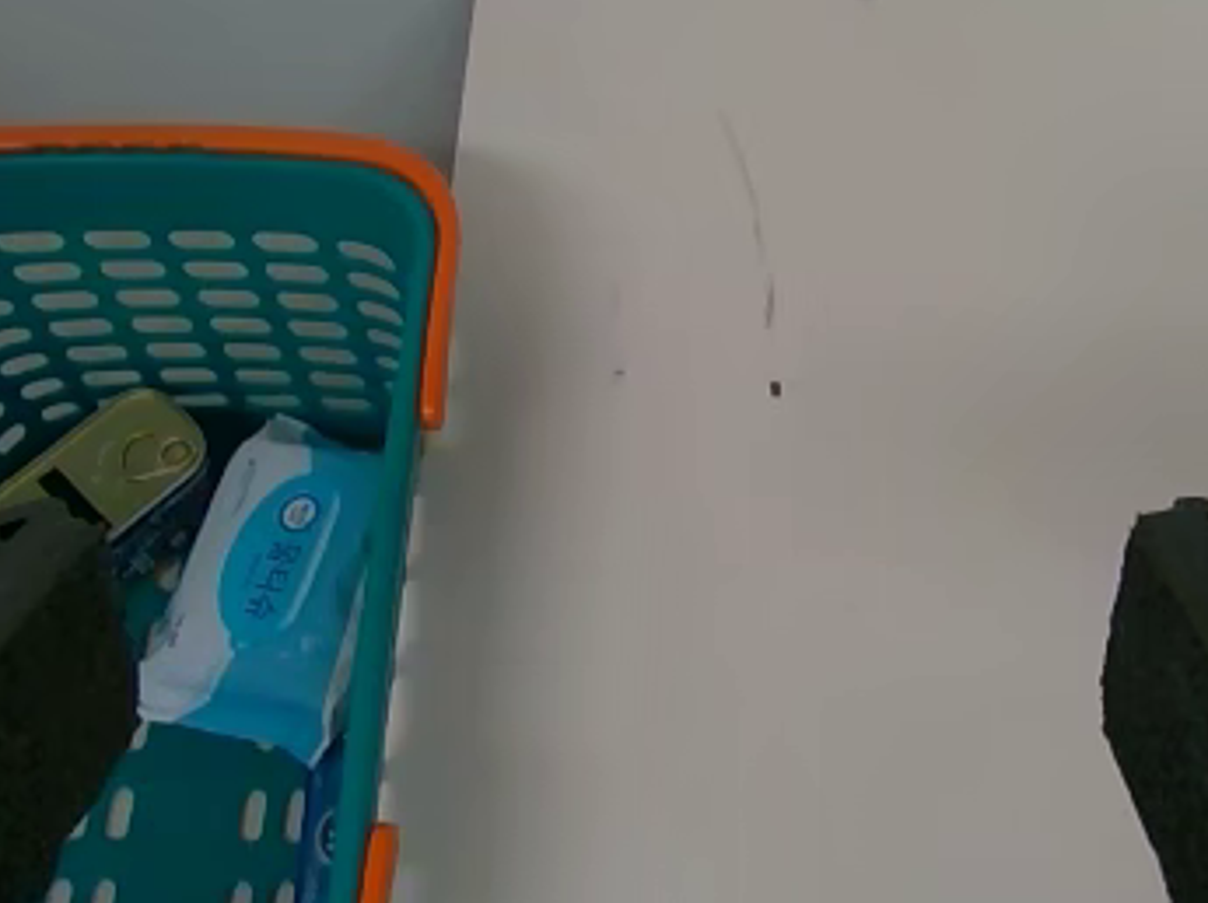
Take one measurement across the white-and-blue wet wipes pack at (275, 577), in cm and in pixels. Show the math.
Actual size ≈ 13.1 cm
Endpoints: (224, 733), (323, 437)
Size in the image = √((323 − 224)² + (733 − 437)²) = 312 px
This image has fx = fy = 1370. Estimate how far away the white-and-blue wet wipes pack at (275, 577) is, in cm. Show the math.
Distance = focal length × actual size / size in the image = 1370 × 13.1 / 312 = 57.5 cm
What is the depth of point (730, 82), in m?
0.57
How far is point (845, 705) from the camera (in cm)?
45.4
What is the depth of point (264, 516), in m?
0.58
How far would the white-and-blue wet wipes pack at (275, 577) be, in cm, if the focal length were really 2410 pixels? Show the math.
Distance = focal length × actual size / size in the image = 2410 × 13.1 / 312 = 101.2 cm
